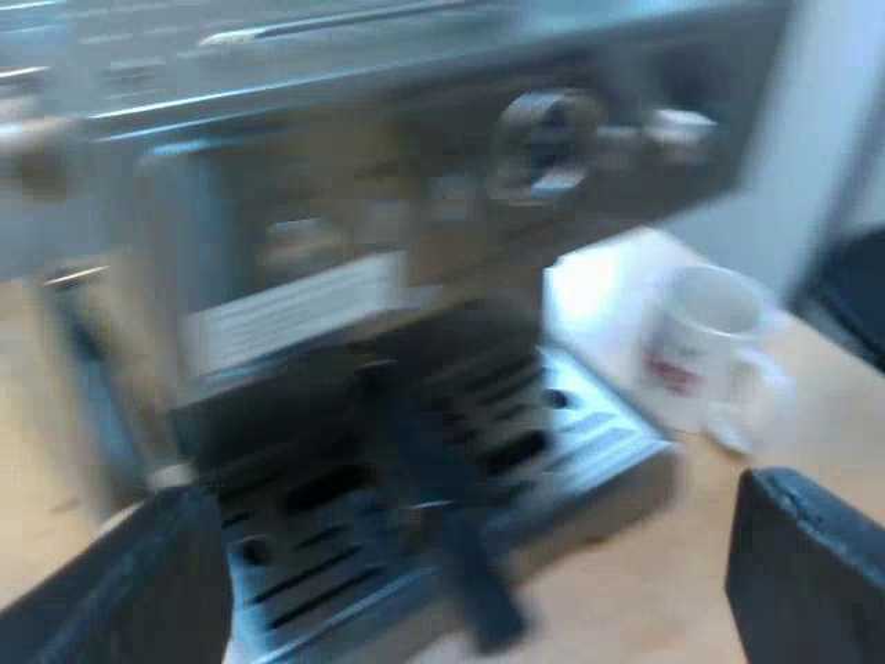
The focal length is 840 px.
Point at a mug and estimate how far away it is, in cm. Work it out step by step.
Position in the image: (705, 363)
Opposite edges: (701, 431), (741, 274)
Size in the image = sqrt((741 - 701)^2 + (431 - 274)^2) = 162 px
Actual size: about 11.7 cm
Depth = focal length * actual size / size in the image = 840 * 11.7 / 162 = 60.7 cm
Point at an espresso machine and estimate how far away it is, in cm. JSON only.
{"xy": [327, 197], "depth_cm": 24.2}
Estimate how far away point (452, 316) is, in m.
0.501
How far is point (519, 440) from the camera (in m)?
0.500
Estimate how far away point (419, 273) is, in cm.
28.8
